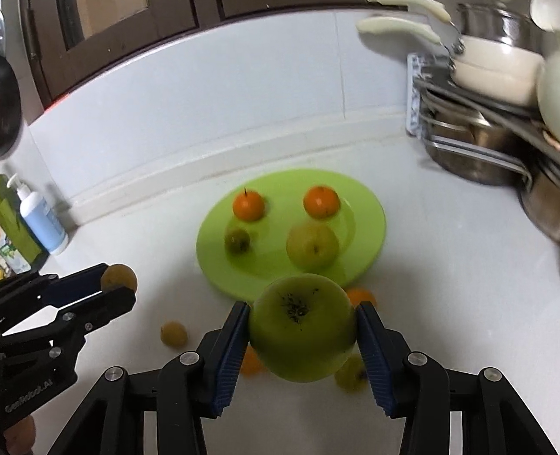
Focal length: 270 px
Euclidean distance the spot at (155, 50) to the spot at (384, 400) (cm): 47
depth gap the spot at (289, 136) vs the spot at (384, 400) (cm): 37
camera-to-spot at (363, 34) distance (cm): 34
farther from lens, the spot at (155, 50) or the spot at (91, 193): spot at (91, 193)
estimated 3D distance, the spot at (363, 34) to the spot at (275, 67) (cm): 16
